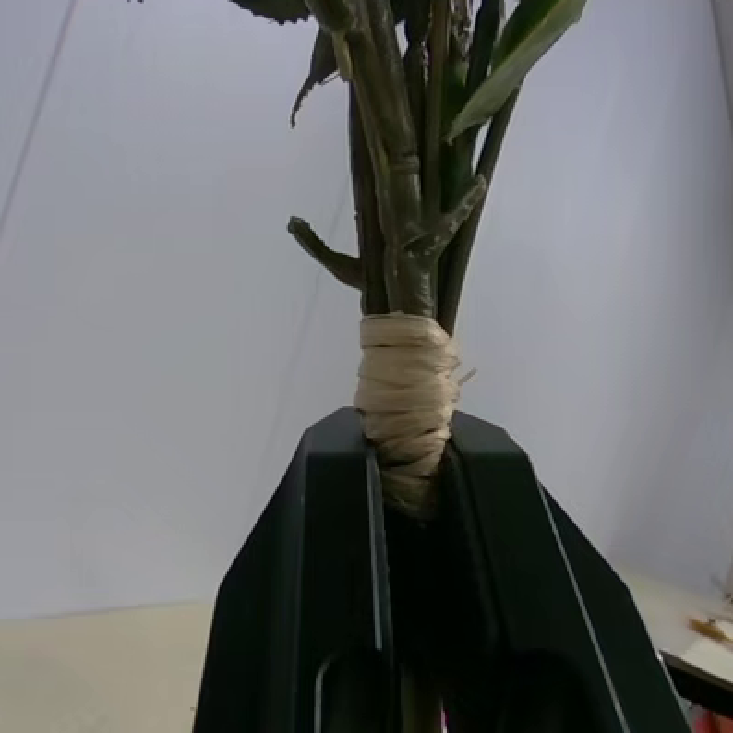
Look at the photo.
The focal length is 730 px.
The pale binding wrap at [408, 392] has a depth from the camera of 8.1 cm.
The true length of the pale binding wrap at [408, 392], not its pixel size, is 2.1 cm.
